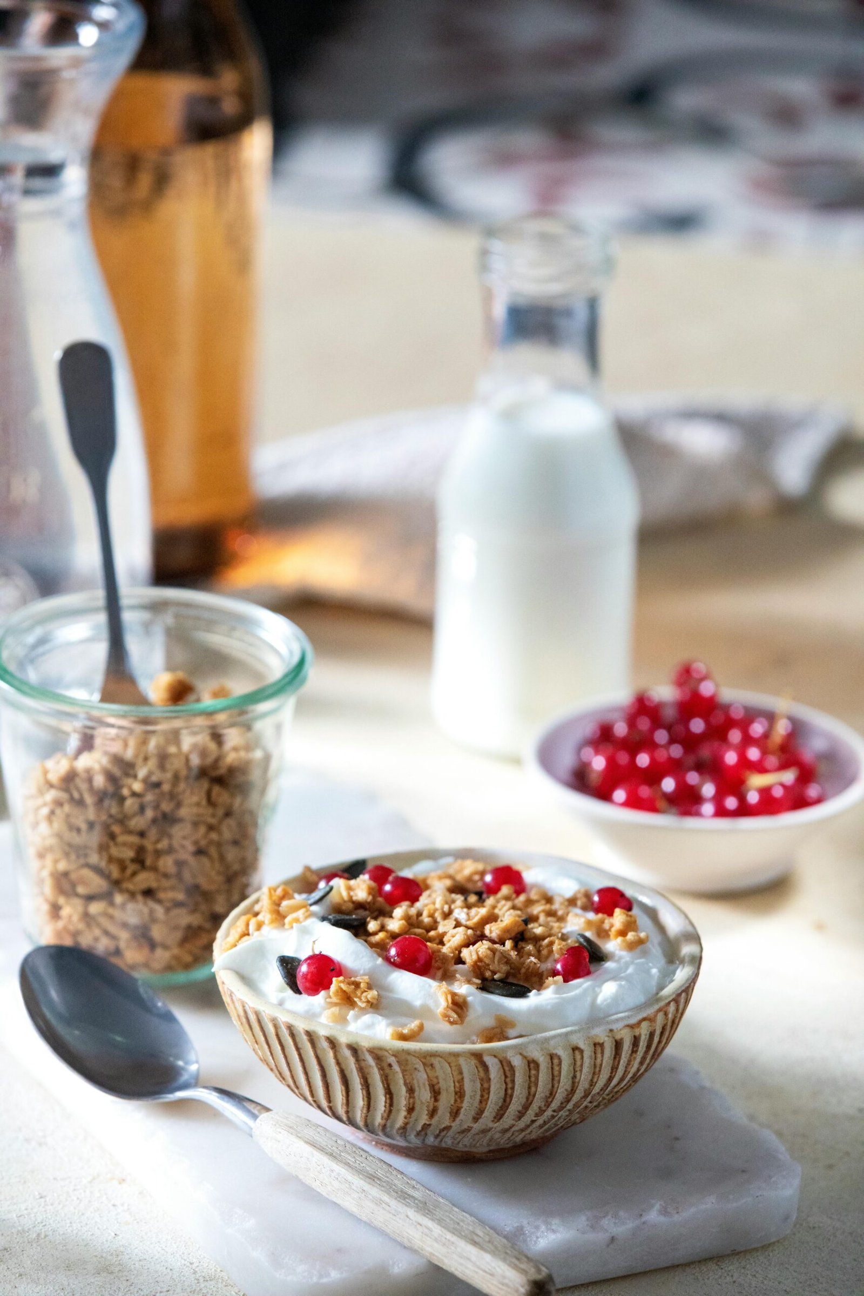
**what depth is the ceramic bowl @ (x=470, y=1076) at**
633 mm, roughly.

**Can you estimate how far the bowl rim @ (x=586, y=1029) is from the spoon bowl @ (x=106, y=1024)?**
Around 143 mm, point to point.

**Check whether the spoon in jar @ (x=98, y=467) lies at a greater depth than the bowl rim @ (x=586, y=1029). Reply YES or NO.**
YES

